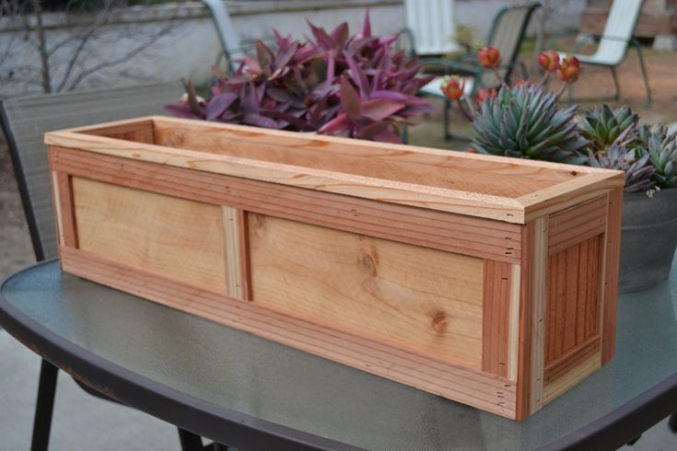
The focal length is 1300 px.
Input: Estimate the distance from the camera to the wooden planter box at pixel (354, 250). Tell me briefly.
Output: Estimated at 1.82 m.
